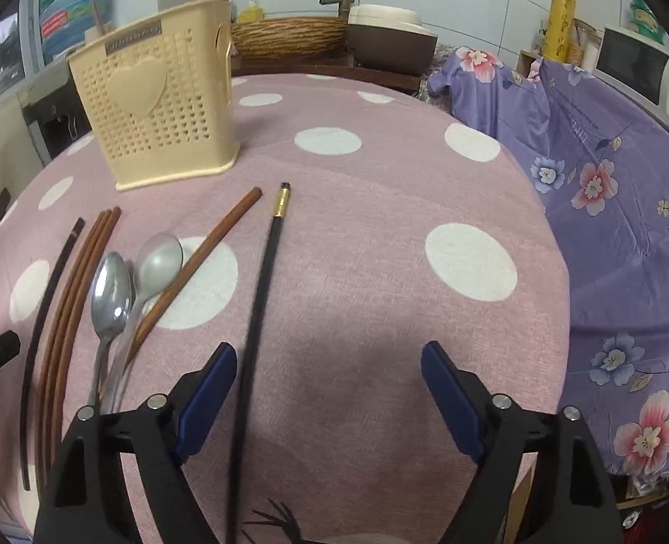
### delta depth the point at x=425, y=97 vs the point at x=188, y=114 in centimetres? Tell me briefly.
Roughly 42.6 centimeters farther from the camera.

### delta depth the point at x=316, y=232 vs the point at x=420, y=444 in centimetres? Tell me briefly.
Roughly 7.7 centimeters farther from the camera.

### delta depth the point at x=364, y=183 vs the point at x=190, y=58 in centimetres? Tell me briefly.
Roughly 8.3 centimeters farther from the camera.

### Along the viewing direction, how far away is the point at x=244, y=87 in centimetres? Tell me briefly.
Close to 42.2 centimeters.

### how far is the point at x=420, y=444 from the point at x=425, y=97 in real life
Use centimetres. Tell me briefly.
Straight line: 76.0 centimeters.

